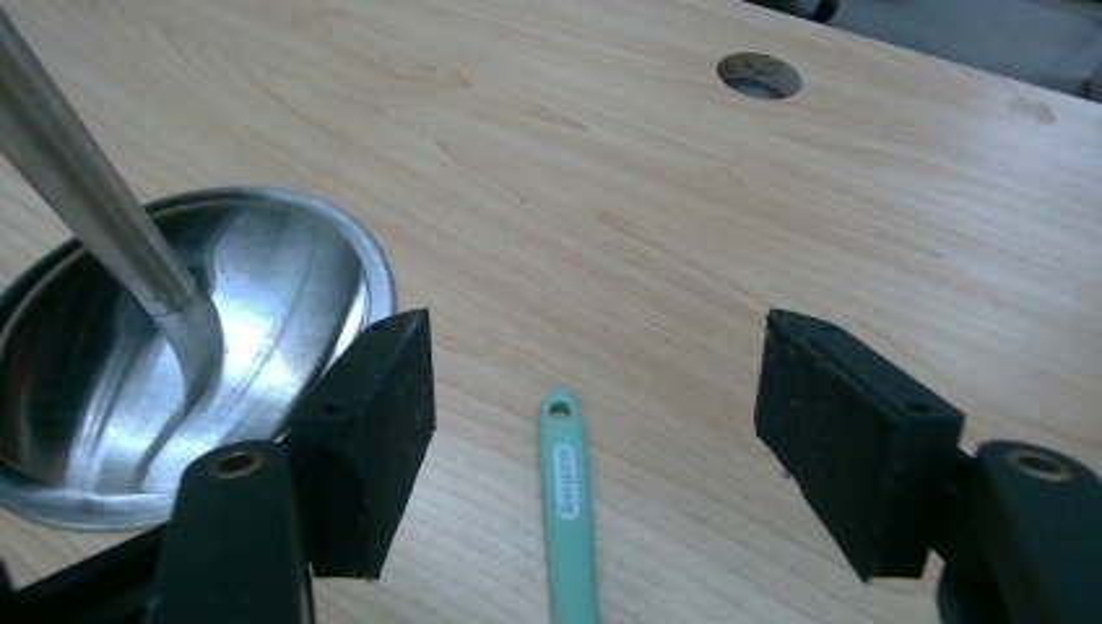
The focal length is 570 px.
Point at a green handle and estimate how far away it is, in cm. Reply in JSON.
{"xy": [565, 458], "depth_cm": 18.1}
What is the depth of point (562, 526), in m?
0.168
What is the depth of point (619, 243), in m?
0.247
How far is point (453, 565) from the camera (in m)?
0.167
